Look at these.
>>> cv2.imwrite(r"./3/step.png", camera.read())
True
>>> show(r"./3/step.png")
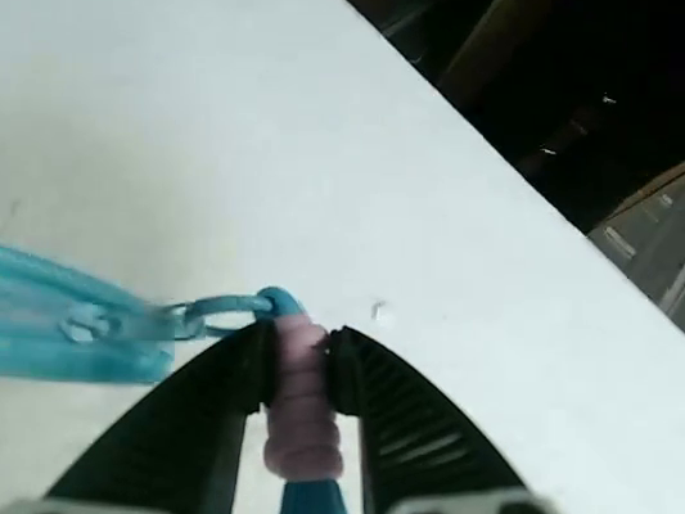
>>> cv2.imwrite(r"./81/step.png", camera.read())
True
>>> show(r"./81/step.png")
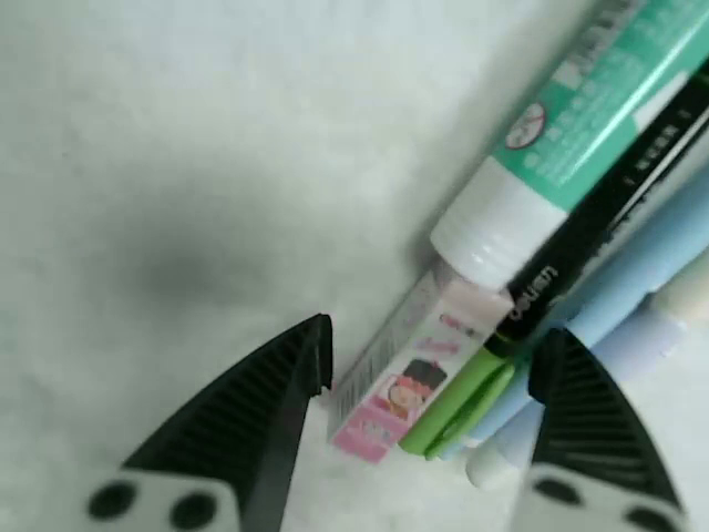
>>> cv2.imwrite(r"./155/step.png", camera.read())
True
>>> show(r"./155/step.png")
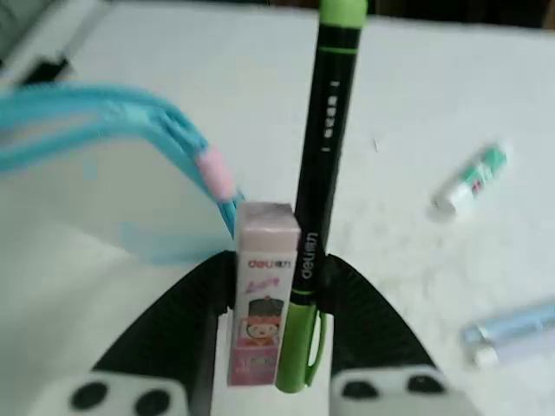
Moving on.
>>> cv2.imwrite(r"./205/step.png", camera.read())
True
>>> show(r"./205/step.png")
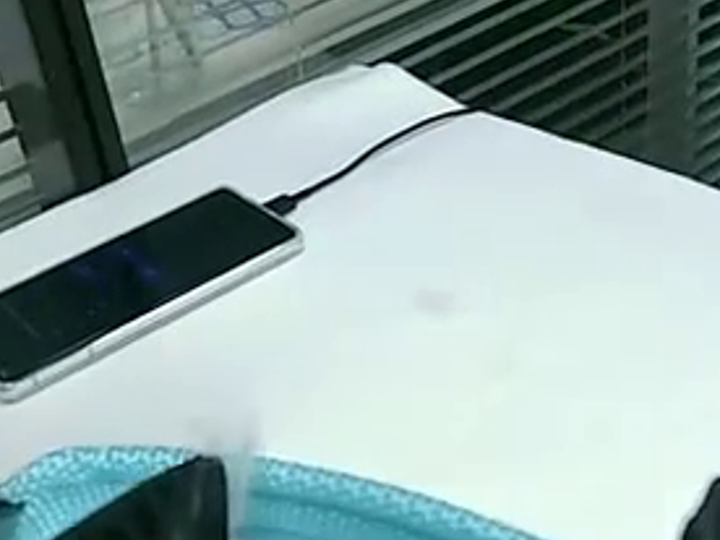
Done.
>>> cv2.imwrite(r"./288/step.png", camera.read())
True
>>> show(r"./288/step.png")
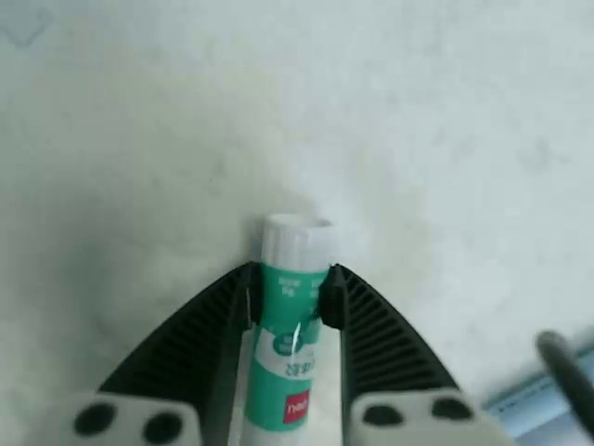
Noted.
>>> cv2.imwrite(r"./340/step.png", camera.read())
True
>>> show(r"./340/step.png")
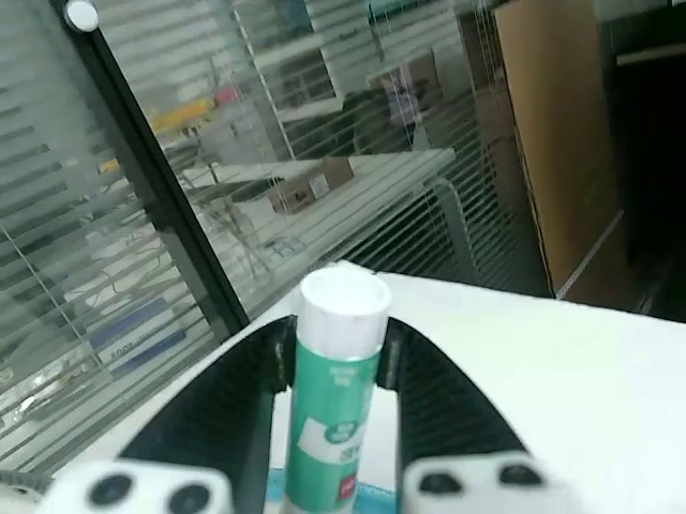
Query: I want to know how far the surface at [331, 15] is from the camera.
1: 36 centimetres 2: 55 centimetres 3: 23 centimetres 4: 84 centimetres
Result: 4
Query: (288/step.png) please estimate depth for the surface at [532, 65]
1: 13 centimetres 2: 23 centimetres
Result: 1
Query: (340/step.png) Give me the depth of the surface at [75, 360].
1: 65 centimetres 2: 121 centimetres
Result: 1
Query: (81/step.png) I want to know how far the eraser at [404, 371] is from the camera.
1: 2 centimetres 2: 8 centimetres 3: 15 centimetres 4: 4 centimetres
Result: 3
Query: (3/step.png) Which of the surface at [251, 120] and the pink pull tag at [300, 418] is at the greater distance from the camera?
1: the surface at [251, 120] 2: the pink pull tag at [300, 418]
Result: 1
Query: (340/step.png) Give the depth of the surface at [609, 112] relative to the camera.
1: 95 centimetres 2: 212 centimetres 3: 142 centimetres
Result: 3
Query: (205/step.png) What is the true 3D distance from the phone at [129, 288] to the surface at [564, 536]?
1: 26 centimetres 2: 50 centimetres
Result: 1
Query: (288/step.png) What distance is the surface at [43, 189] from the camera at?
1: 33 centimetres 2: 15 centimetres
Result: 2
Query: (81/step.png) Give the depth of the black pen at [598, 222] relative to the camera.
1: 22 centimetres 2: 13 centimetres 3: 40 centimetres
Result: 2
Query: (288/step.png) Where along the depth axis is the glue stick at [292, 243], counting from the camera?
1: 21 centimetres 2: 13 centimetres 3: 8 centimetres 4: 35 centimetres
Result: 2
